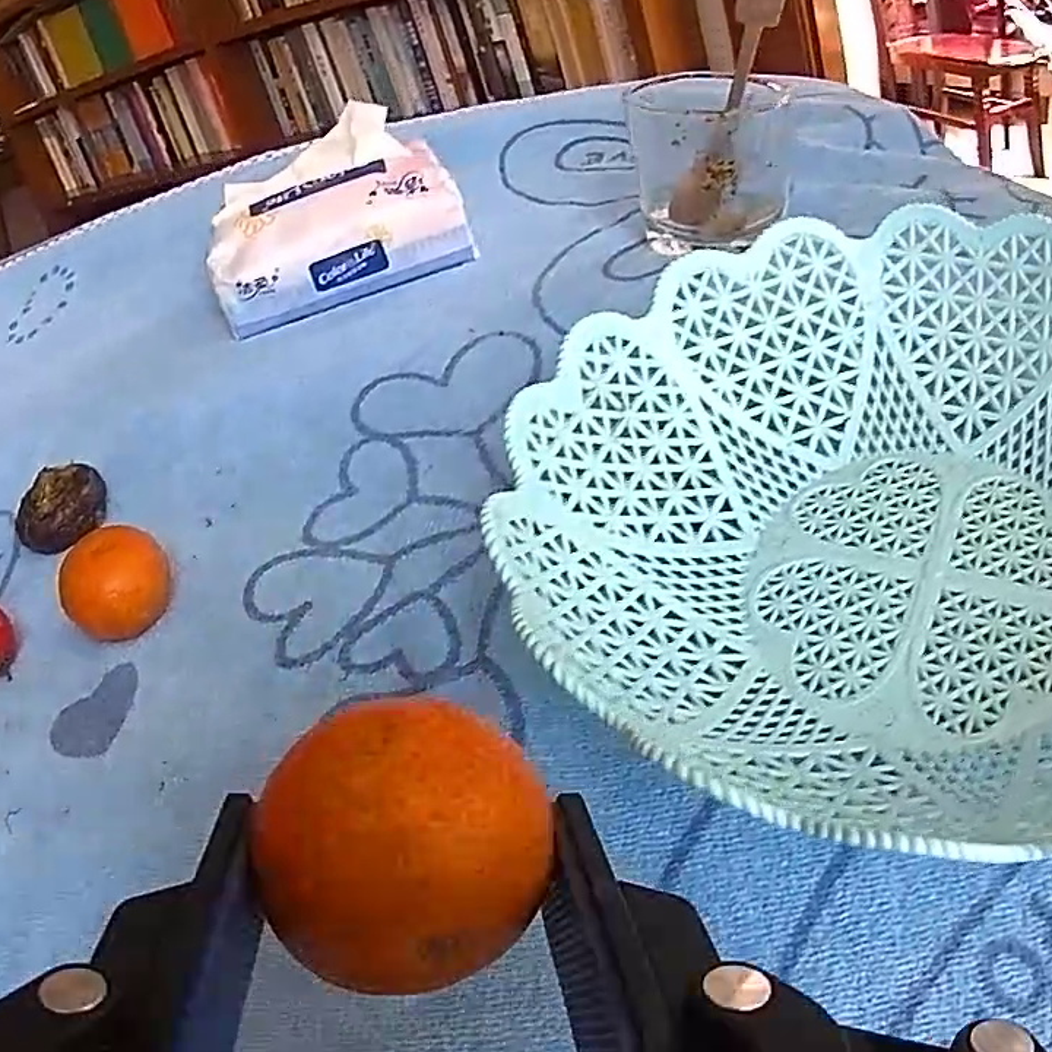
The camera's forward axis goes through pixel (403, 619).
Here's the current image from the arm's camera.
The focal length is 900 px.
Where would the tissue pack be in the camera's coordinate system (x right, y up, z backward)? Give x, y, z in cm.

[-1.6, 18.1, -40.2]

